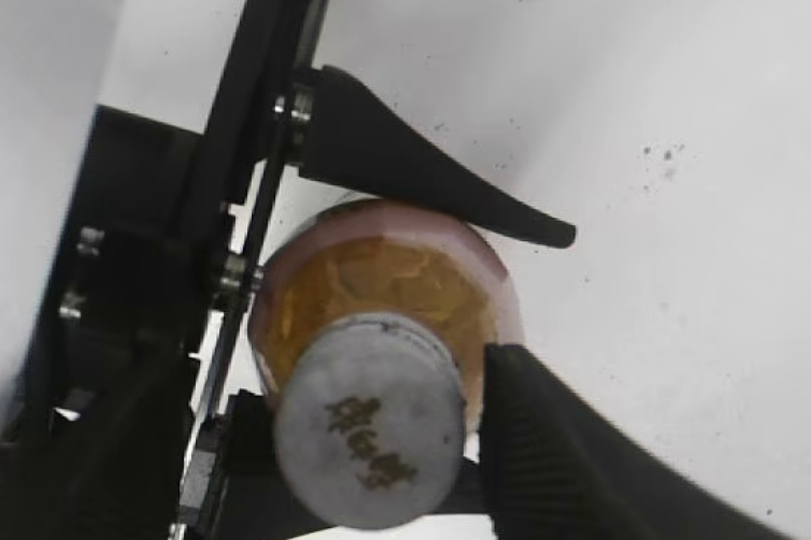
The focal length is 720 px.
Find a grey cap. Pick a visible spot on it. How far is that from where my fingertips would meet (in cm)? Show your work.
Where the fingertips would meet: at (336, 403), depth ~ 12.1 cm
Grey cap: at (371, 412), depth ~ 11.4 cm
Ahead = object depth - fingertip depth = 11.4 - 12.1 = -0.7 cm
Right of the fingertips ~ 0.6 cm
Down from the fingertips ~ 0.0 cm
Straight-line distance = sqrt(ahead**2 + right**2 + down**2) = sqrt((-0.7)**2 + 0.6**2 + 0.0**2) = 0.9 cm
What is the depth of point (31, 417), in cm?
15.4
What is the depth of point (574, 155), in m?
0.318
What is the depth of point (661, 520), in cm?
7.2
